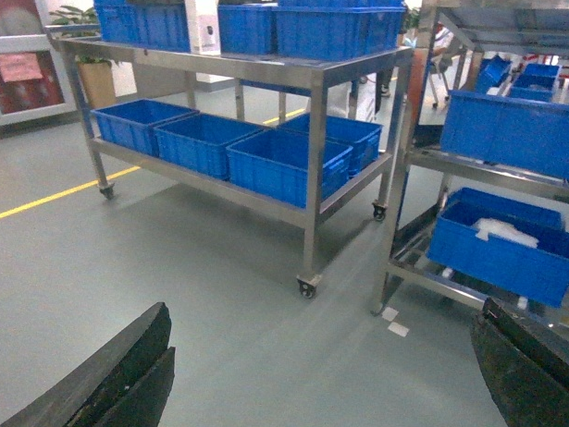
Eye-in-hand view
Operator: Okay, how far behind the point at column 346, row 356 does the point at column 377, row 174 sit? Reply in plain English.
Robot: by 47cm
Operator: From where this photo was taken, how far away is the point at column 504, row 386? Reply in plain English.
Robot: That's 9cm.
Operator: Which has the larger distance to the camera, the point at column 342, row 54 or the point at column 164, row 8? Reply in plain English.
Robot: My answer is the point at column 164, row 8.
